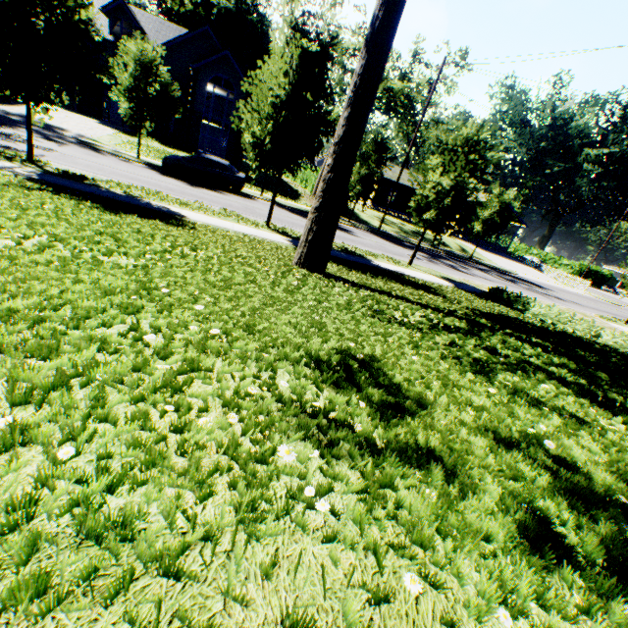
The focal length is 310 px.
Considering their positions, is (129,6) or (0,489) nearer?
(0,489)

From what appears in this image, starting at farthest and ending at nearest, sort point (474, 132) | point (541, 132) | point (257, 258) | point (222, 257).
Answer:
point (541, 132) → point (474, 132) → point (257, 258) → point (222, 257)

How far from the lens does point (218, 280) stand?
4.41 metres

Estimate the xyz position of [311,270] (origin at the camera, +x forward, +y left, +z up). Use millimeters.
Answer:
(7508, 59, 1044)

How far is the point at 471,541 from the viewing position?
4.80 ft

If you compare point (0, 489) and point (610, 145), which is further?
point (610, 145)

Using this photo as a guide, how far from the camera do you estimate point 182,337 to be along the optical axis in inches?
104

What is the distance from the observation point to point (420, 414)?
234cm

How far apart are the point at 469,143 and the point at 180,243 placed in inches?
495

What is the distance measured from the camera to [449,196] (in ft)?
42.0

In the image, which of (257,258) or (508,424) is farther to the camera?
(257,258)

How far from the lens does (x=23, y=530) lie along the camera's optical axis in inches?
40.7

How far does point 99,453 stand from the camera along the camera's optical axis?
138 cm

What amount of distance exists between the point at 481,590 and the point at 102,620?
54.4 inches

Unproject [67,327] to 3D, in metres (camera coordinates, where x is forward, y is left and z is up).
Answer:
(2.24, 1.76, -0.09)

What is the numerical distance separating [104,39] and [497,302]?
40565 mm

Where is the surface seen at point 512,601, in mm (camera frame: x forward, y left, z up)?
(1265, -800, -1160)

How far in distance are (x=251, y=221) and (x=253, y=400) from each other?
11.8 m

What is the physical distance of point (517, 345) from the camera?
5.48m

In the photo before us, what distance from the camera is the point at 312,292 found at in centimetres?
528

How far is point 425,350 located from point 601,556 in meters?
2.55

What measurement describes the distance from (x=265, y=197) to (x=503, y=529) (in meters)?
23.4

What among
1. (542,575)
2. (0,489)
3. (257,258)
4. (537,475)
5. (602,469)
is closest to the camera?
(0,489)
